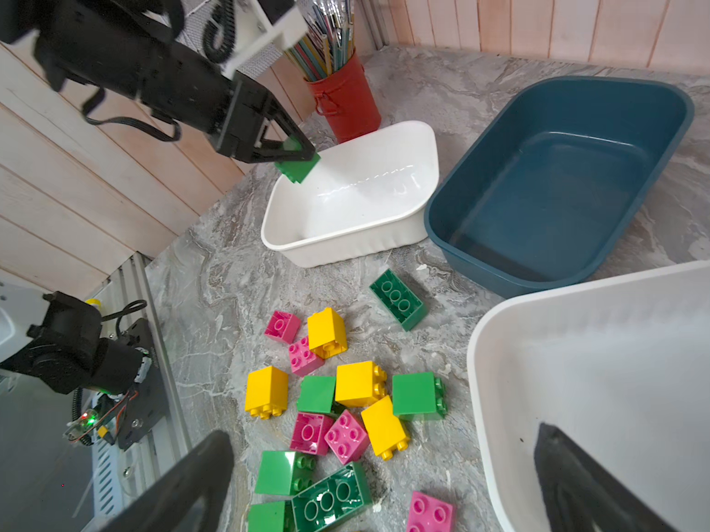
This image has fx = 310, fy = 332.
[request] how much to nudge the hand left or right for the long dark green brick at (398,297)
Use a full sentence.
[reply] I need to move sideways to line up with the long dark green brick at (398,297), and the move is 0.024m to the right.
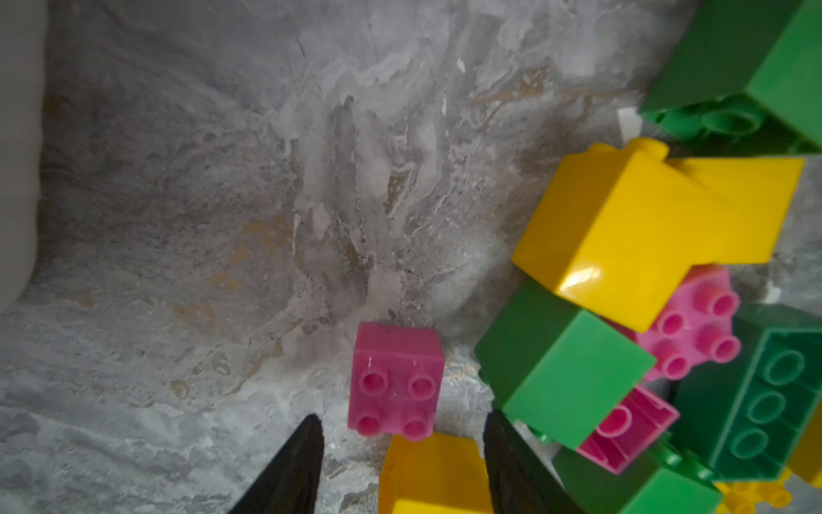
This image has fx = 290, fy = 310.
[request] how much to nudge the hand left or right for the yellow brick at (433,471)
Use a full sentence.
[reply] I need to move sideways to line up with the yellow brick at (433,471), and the move is 0.014m to the right.
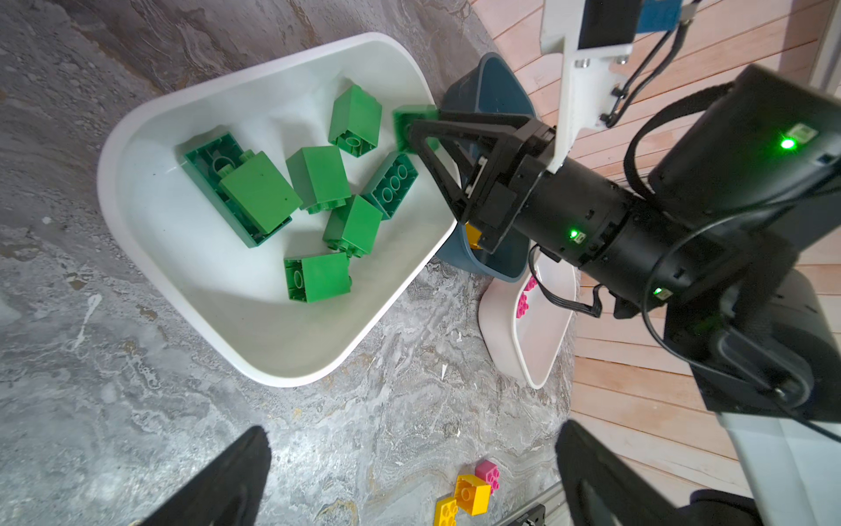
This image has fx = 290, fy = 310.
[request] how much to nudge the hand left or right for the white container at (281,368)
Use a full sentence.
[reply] I need to move sideways to line up with the white container at (281,368), and the move is 0.080m to the left.
